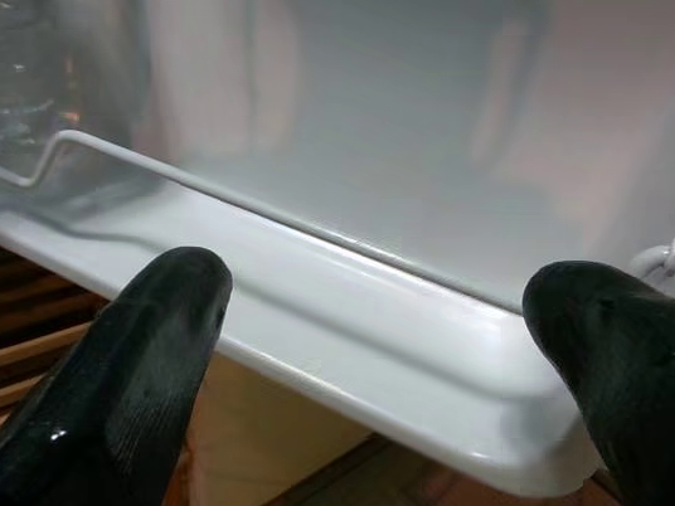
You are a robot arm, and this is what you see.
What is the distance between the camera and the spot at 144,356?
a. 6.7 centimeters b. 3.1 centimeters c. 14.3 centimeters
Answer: a
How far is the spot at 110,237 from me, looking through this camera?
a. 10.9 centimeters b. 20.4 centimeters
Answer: b
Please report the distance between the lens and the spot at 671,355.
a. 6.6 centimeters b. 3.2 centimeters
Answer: a
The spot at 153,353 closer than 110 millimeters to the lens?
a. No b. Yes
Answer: b
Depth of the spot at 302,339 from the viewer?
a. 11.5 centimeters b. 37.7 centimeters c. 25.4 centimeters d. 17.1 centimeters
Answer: d
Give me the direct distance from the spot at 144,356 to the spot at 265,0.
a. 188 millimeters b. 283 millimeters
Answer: a
